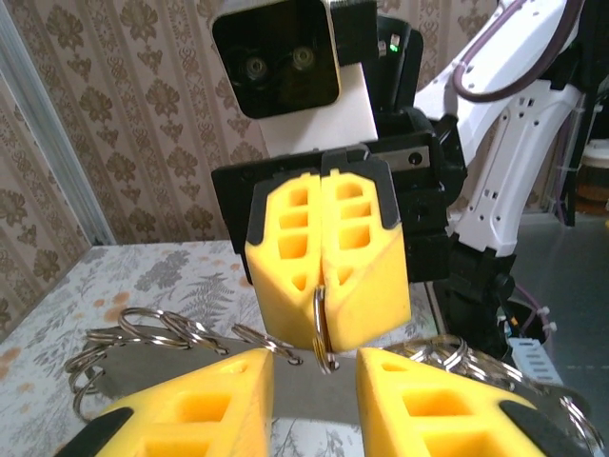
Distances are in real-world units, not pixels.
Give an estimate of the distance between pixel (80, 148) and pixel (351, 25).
roughly 82.9 cm
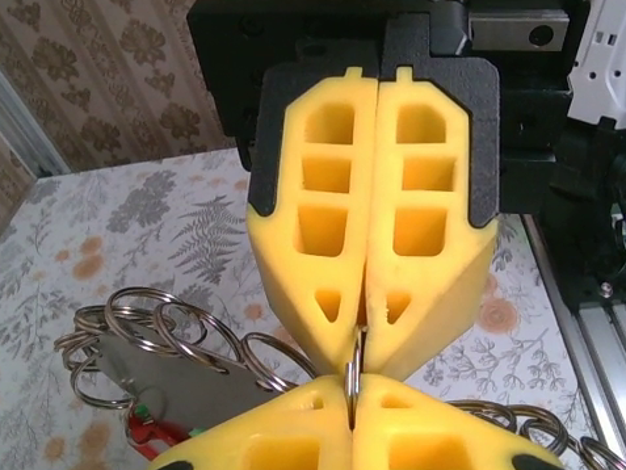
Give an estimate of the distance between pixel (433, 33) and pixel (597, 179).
roughly 37.3 cm
